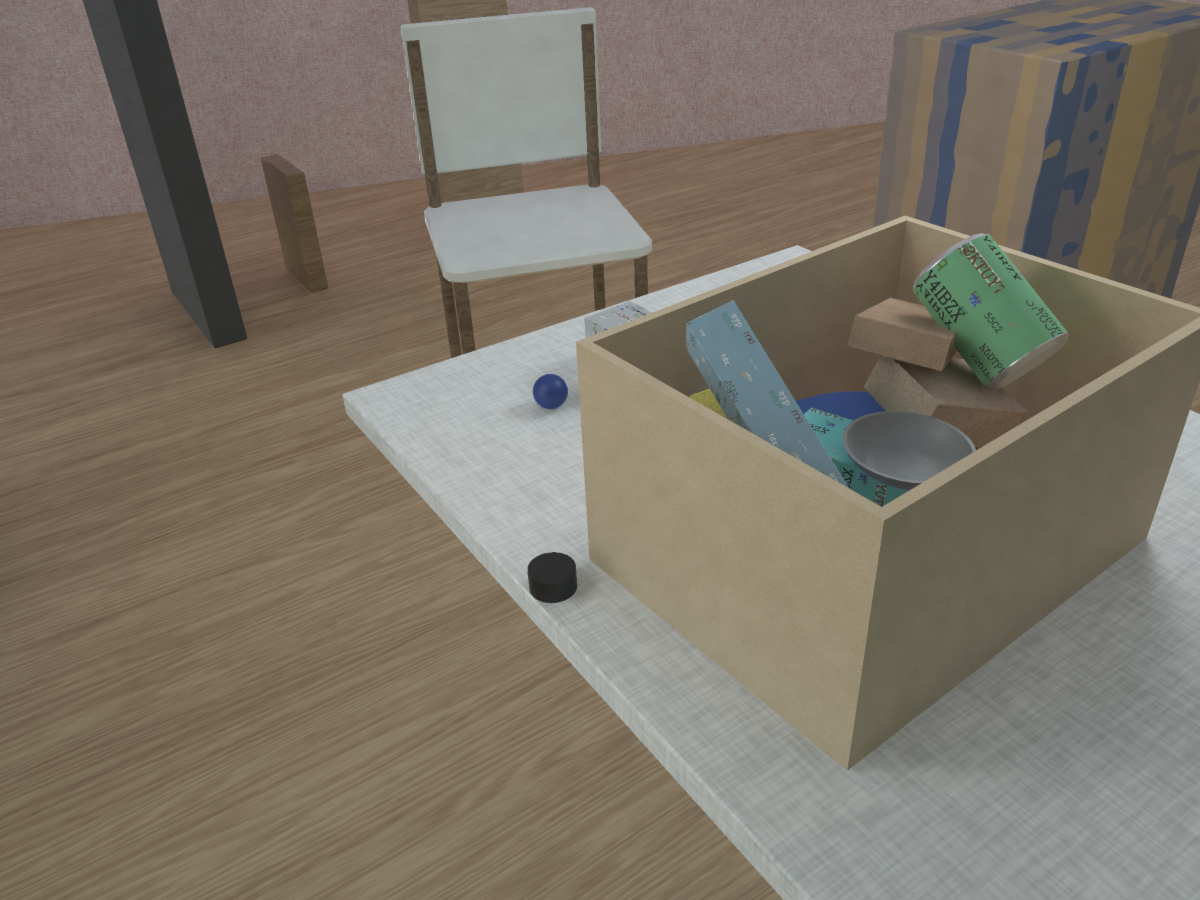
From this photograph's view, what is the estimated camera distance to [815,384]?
974mm

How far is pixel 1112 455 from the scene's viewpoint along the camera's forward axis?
2.438ft

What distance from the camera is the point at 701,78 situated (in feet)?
13.105

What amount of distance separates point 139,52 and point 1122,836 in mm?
2497

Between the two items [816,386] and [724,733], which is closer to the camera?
[724,733]

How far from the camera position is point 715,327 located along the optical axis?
2.378ft

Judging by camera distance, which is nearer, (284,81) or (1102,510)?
(1102,510)

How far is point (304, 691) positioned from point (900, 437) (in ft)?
4.004

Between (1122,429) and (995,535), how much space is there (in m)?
0.153

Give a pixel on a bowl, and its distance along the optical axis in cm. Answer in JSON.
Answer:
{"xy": [904, 447], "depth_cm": 75.9}

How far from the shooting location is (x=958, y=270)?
78.3 centimetres

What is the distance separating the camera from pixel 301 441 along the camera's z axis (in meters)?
2.309

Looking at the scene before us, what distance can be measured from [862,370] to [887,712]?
429 millimetres

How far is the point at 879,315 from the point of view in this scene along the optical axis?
2.643ft

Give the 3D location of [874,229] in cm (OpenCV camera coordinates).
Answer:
(26.1, -21.0, 93.6)

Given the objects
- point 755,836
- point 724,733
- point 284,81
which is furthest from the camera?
point 284,81

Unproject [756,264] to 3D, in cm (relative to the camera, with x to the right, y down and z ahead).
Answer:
(22.7, -26.9, 142.8)

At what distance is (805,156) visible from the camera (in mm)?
3941
